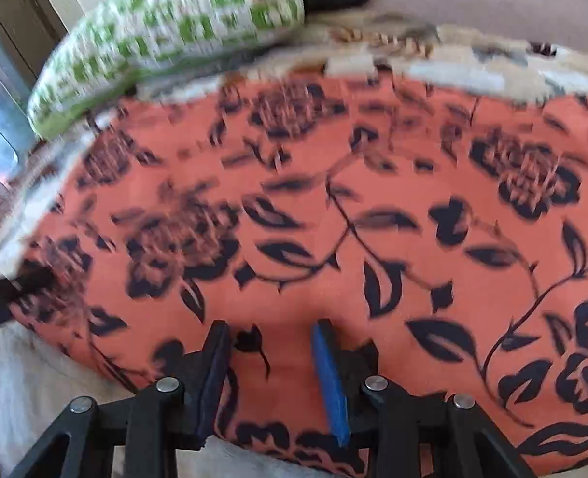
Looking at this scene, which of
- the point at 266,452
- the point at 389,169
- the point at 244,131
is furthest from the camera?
the point at 244,131

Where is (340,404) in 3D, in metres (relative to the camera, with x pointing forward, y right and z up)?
(0.069, 0.013, -0.043)

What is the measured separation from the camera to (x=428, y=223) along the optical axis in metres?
0.13

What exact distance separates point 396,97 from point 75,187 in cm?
28.5

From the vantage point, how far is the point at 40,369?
141 millimetres

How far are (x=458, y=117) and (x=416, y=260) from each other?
13.4 centimetres

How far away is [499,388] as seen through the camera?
0.09 metres

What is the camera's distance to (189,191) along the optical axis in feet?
0.61

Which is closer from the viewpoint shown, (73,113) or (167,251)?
(167,251)

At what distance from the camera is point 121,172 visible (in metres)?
0.21

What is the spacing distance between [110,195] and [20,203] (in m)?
0.33

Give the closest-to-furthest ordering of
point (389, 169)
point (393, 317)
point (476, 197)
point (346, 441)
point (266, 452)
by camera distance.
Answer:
point (346, 441), point (266, 452), point (393, 317), point (476, 197), point (389, 169)

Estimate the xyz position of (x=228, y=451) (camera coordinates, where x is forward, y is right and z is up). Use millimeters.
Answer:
(105, -27, -94)

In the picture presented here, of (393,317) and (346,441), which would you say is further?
(393,317)

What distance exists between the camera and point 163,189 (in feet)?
0.63

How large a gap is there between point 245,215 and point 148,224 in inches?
2.56

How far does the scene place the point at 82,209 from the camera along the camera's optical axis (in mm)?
195

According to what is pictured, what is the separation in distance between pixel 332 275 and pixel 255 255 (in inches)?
1.50

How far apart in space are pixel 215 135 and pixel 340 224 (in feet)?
0.43

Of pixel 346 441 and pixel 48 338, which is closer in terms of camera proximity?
pixel 346 441

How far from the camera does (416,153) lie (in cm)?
15.9

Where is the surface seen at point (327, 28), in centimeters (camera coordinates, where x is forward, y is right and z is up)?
(34.8, 5.4, 30.2)

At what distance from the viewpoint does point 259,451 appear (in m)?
0.09
